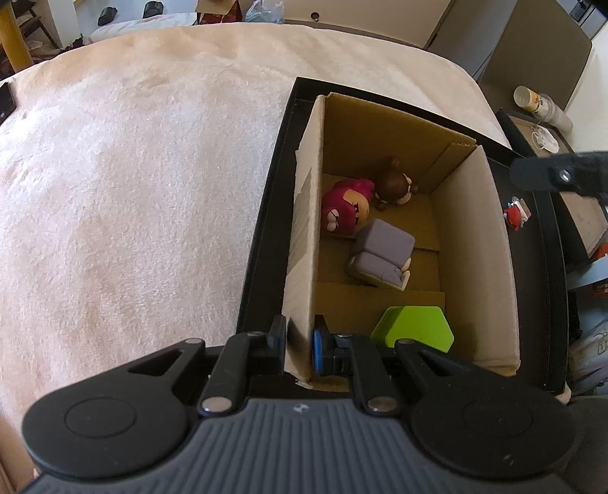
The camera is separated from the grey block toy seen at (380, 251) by 20.5 cm.
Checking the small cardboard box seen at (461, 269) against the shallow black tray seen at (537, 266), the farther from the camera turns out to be the shallow black tray.
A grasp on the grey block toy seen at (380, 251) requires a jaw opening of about 4.7 cm.
